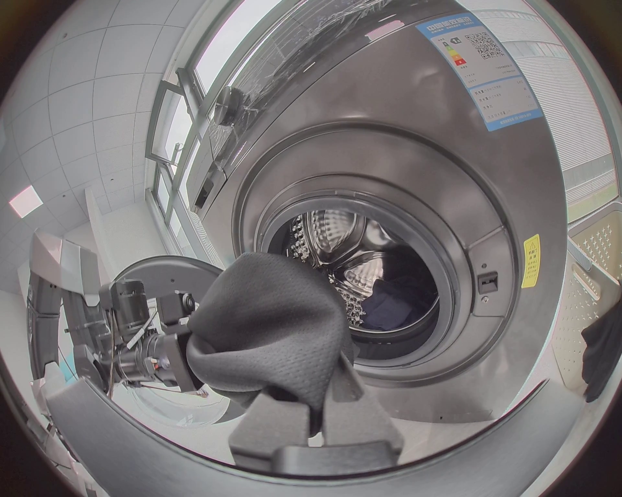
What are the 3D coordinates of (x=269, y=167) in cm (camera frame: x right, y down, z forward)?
(-5.4, -10.4, 19.9)

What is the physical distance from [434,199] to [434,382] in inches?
11.59

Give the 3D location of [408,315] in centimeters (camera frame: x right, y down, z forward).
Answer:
(20.1, 14.1, 30.7)

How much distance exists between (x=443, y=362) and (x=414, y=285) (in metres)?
0.205

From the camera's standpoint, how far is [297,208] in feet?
0.668

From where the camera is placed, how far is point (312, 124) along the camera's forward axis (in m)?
0.143

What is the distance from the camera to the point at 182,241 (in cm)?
276.3

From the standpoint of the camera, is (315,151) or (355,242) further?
(355,242)

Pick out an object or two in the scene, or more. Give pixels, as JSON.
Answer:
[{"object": "garment", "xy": [266, 336]}]

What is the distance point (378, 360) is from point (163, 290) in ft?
1.401

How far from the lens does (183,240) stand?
2.700 metres

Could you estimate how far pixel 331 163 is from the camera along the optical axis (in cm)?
16.2

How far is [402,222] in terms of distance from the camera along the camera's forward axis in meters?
0.144

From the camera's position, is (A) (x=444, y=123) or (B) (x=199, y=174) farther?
(B) (x=199, y=174)

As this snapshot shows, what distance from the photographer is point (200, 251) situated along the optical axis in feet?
7.373

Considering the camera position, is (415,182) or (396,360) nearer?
(415,182)

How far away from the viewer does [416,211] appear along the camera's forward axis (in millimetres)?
138

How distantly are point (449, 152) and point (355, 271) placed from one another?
47.8 centimetres
